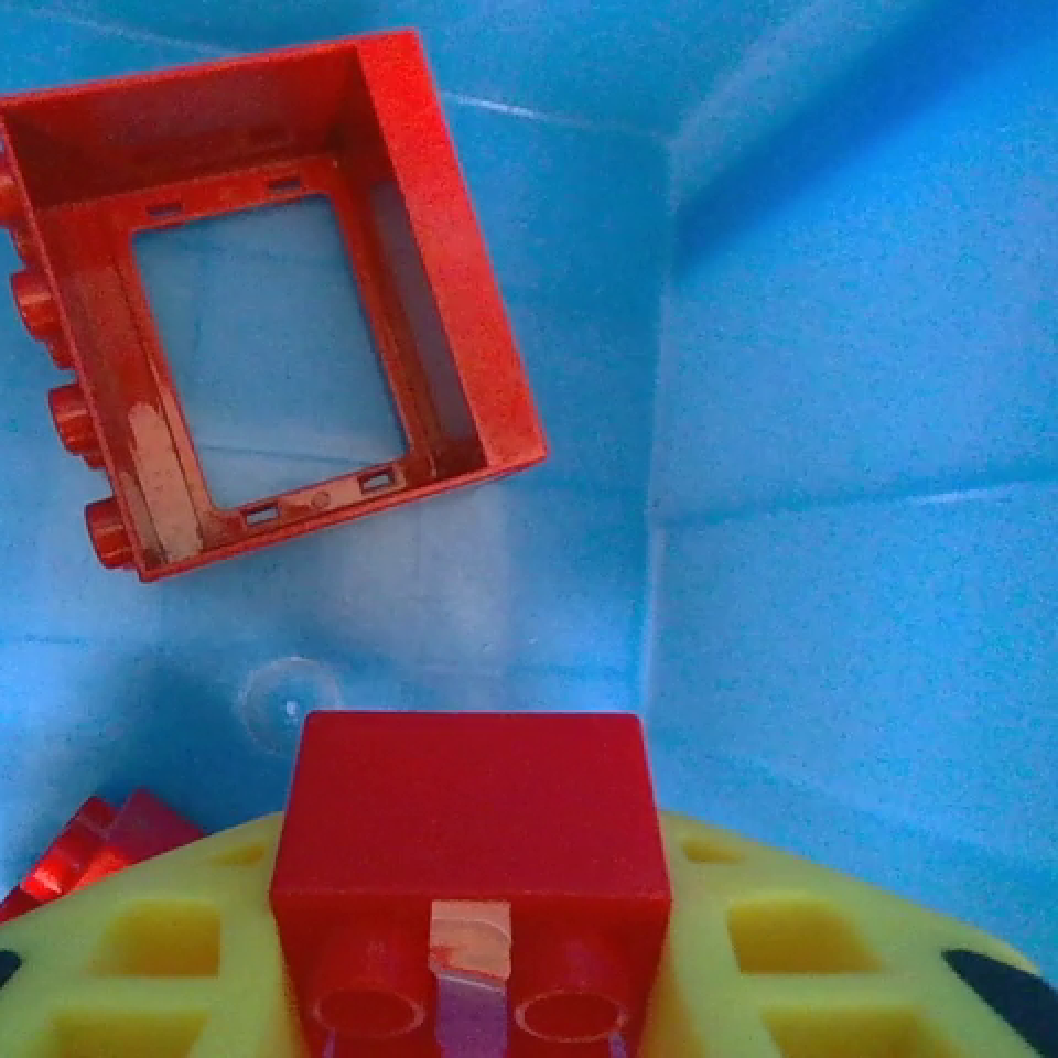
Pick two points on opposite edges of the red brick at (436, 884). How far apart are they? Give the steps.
Actual span ≈ 3.0 cm
Endpoints: (272, 884), (668, 884)
Span in the image = 668 - 272 = 396 px
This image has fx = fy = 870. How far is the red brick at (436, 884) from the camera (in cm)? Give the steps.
Depth = focal length · actual span / span in the image = 870 · 3.0 / 396 = 6.6 cm
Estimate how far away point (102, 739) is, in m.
0.14
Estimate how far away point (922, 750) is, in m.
0.10
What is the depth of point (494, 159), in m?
0.15
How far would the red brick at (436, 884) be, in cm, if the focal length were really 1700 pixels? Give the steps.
Depth = focal length · actual span / span in the image = 1700 · 3.0 / 396 = 12.9 cm
